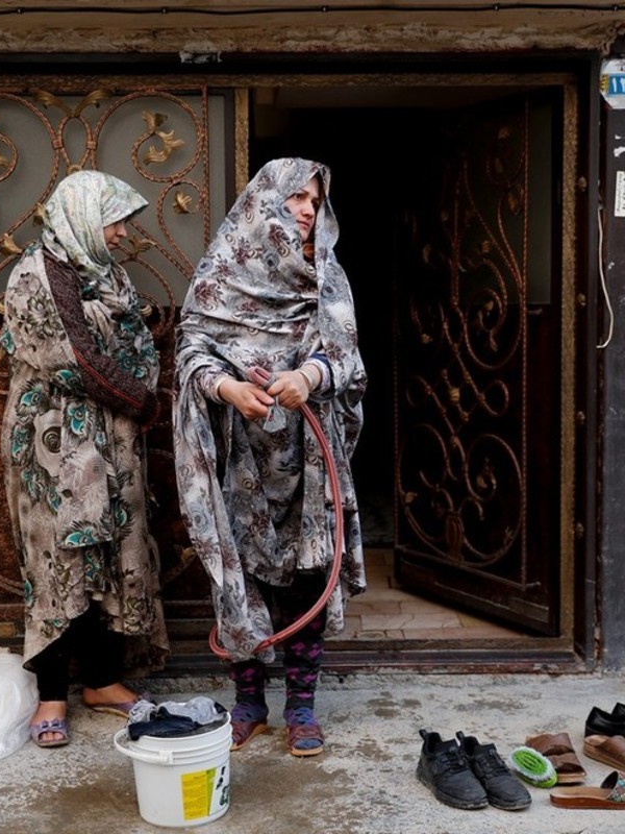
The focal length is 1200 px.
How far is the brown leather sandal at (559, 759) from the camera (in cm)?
383.4
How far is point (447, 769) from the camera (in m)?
3.693
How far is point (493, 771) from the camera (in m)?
3.680
